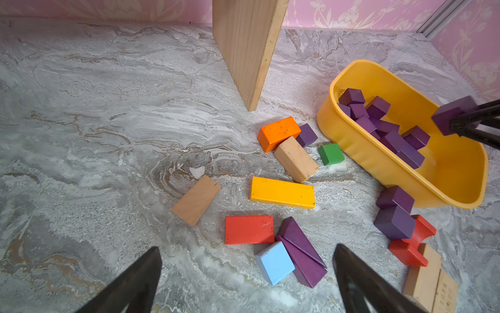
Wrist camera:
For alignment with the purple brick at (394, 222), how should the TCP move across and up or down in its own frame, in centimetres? Right 19.7 cm; down 9.5 cm.
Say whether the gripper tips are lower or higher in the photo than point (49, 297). Higher.
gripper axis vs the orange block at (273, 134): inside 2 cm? No.
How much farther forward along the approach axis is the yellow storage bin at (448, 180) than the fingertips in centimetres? 17.2 cm.
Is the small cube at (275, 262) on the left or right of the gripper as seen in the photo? Right.
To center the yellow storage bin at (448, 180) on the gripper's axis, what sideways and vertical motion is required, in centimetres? Right 32.5 cm; down 7.7 cm.
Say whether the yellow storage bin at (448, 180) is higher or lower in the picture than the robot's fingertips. Higher.
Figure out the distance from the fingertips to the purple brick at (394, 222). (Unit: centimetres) 24.4 cm.
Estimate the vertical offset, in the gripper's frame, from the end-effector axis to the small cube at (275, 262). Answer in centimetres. Down 9.7 cm.
